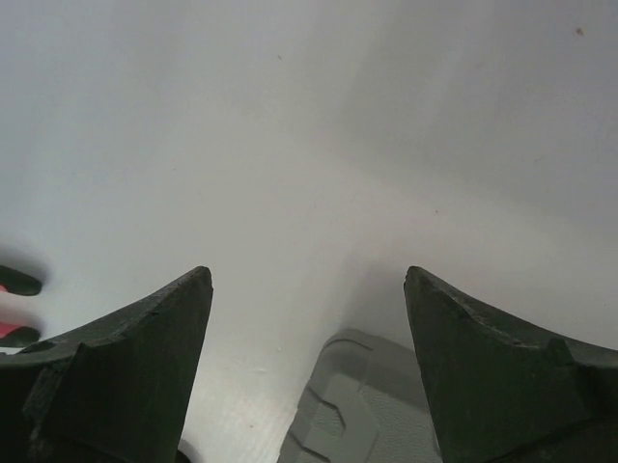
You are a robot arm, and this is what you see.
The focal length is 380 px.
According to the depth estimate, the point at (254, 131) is 0.231 metres from the camera.
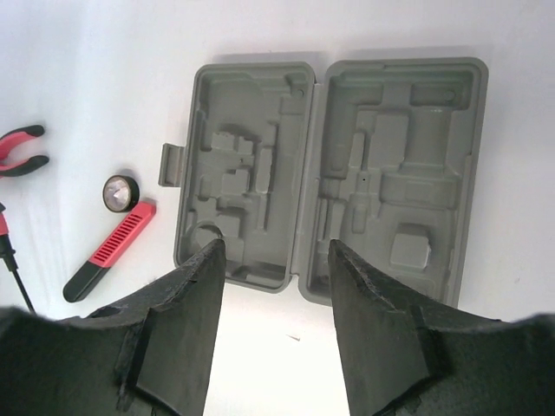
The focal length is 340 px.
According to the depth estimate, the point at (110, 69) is 0.400 metres from the camera.
